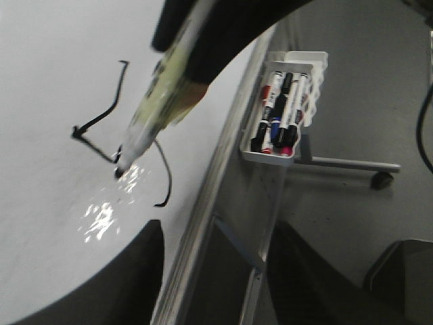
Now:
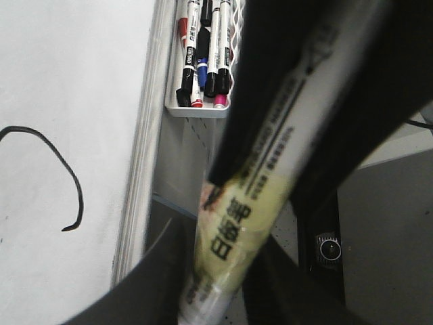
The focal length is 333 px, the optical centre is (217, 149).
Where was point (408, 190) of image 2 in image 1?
out of view
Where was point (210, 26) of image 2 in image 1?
[287, 93]
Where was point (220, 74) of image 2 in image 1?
[289, 130]
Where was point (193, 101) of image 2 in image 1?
[263, 149]
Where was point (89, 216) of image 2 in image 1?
[172, 201]
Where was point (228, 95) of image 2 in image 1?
[293, 147]
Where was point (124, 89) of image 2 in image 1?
[212, 121]
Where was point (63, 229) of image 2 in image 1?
[154, 205]
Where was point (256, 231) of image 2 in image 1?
moved
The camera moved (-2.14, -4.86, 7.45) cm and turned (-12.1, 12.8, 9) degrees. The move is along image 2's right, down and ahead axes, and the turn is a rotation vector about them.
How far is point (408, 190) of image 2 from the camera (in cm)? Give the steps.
Same point in image 1: out of view, so can't triangulate
Depth ≈ 66.9 cm
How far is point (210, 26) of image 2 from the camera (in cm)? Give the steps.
Same point in image 1: (287, 93)
Lens distortion: small
Without the rotation = (287, 93) rotated by (12.1, -12.8, -9) degrees = (198, 14)
Shift in x = 198 - 210 = -12 px
Pixels from centre = 198 - 217 = -19 px
Depth = (focal length * move right - pixels from centre * move ahead) / shift = (333 * (-2.14) - (-19) * 7.45) / (-12) = (-712.62 - (-141.55)) / (-12) = -571.07 / (-12) = 47.6 cm
